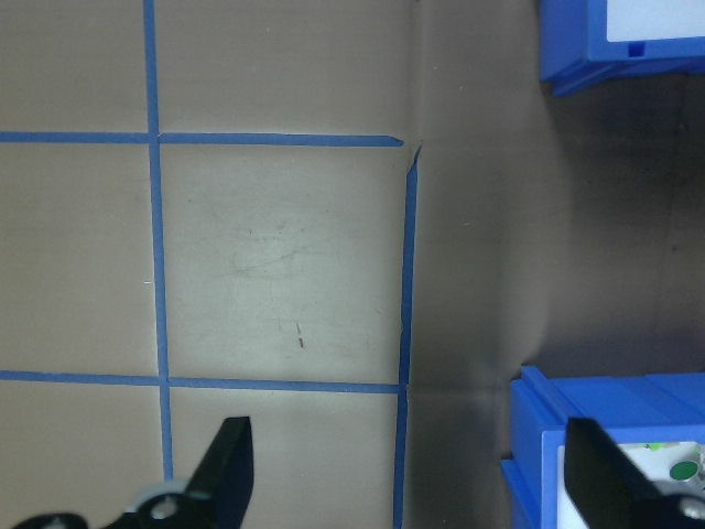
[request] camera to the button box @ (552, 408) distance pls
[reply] About 409 mm.
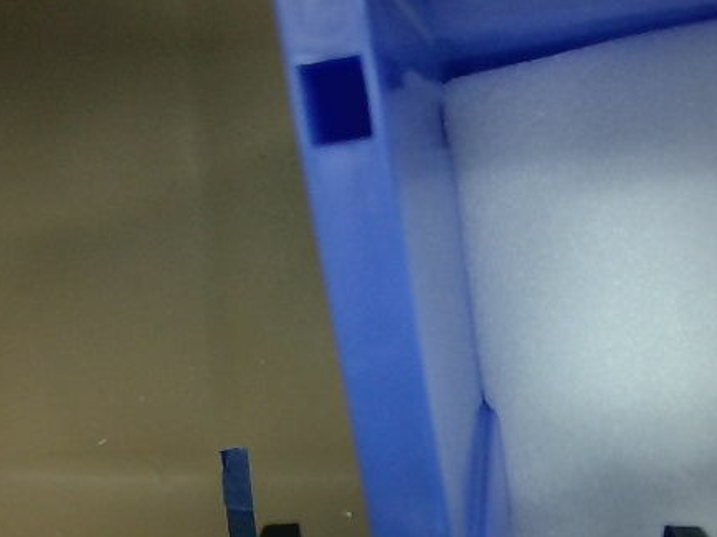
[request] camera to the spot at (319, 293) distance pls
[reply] About 250 mm.
